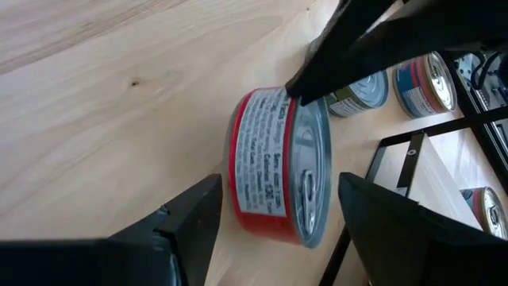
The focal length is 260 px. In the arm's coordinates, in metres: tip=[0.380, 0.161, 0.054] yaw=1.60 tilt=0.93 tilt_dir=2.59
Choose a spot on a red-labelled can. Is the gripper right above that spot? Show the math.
Red-labelled can: at (270, 166)
Spot straight below the gripper: (279, 187)
Gap right in the image ≈ -0.008 m
Gap up in the image ≈ 0.007 m
Image right, in the arm's axes = (cos(yaw), sin(yaw)) = (cos(1.60), sin(1.60)) = (-0.029, 1.000)
Image up, in the arm's axes = (-sin(yaw), cos(yaw)) = (-1.000, -0.029)
Move = gap right × image right + gap up × image up = -0.008 × (-0.029, 1.000) + 0.007 × (-1.000, -0.029) = (-0.007, -0.008) m
New position = tip + move = (0.380, 0.161) + (-0.007, -0.008) = (0.373, 0.153) m
Distance to move = √((-0.007)² + (-0.008)²) = 0.011 m
Lined up (within 0.02 m)? 0.011 < 0.02, so yes
